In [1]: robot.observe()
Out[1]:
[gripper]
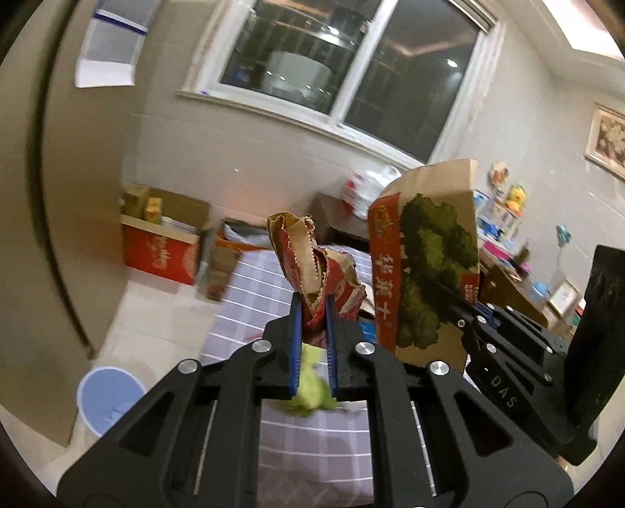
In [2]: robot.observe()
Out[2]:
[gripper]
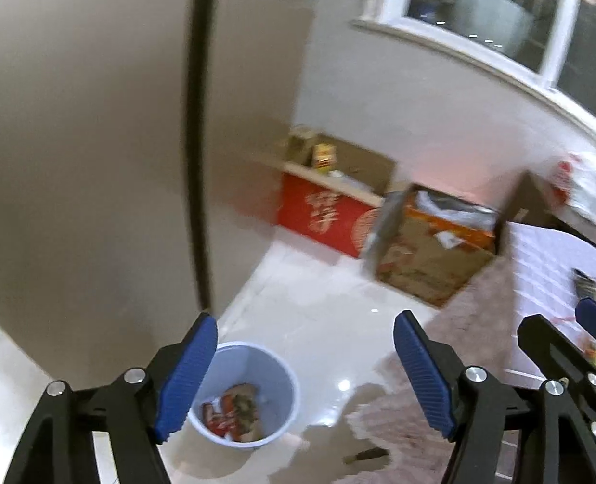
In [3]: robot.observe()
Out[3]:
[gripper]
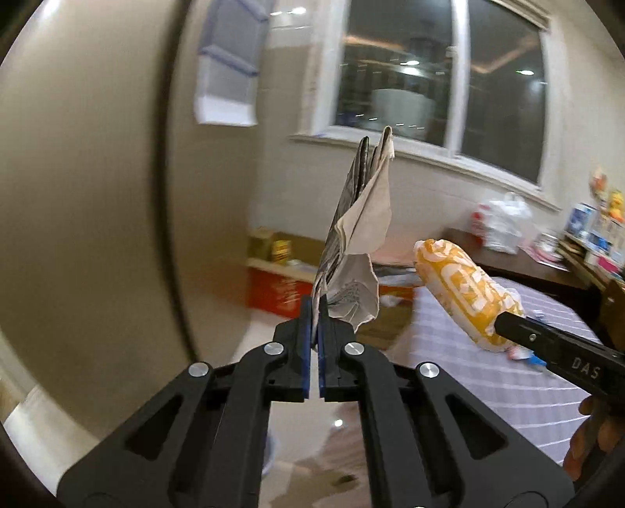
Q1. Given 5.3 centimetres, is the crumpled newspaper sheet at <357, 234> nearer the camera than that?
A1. no

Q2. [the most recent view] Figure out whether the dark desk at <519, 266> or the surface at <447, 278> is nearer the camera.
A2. Comparing the surface at <447, 278> and the dark desk at <519, 266>, the smaller distance from the camera belongs to the surface at <447, 278>.

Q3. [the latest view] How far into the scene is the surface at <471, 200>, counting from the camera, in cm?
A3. Measured from the camera, the surface at <471, 200> is 101.6 centimetres away.

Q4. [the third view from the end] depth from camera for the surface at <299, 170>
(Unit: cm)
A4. Seen from the camera, the surface at <299, 170> lies at a depth of 117.3 centimetres.

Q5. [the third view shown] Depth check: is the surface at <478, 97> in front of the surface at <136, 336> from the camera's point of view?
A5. no

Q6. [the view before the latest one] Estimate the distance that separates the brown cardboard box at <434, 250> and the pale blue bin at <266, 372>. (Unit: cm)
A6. The vector from the brown cardboard box at <434, 250> to the pale blue bin at <266, 372> has a length of 72.3 centimetres.

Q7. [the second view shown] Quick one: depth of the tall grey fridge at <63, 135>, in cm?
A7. By my estimate, the tall grey fridge at <63, 135> is 24.0 centimetres from the camera.

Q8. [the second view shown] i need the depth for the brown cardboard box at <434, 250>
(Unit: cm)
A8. The depth of the brown cardboard box at <434, 250> is 100.9 centimetres.

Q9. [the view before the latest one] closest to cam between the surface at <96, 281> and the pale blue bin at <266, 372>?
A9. Out of the surface at <96, 281> and the pale blue bin at <266, 372>, closest to the camera is the surface at <96, 281>.

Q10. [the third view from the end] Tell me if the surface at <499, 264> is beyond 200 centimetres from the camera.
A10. no

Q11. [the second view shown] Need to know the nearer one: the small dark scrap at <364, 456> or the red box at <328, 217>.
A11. Comparing the small dark scrap at <364, 456> and the red box at <328, 217>, the smaller distance from the camera belongs to the small dark scrap.

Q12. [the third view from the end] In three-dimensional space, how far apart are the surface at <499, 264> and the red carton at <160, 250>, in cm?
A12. A straight line from the surface at <499, 264> to the red carton at <160, 250> would be 166.3 centimetres long.

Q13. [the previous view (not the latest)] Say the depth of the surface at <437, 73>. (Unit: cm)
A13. The distance between the lens and the surface at <437, 73> is 89.8 centimetres.

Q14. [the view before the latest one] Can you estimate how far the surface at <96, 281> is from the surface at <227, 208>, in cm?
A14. The vector from the surface at <227, 208> to the surface at <96, 281> has a length of 38.4 centimetres.

